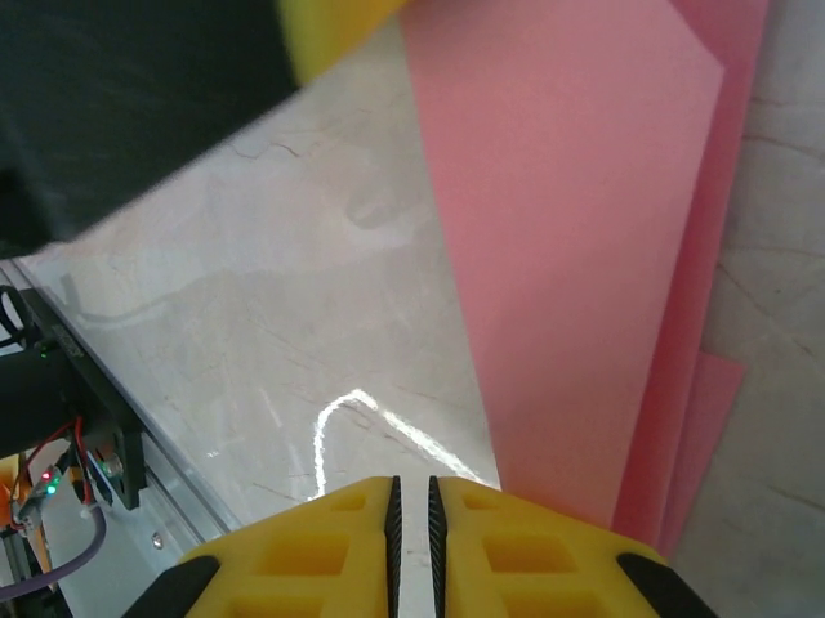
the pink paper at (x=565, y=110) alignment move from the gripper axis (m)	0.02 right, 0.07 up
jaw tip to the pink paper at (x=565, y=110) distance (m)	0.07
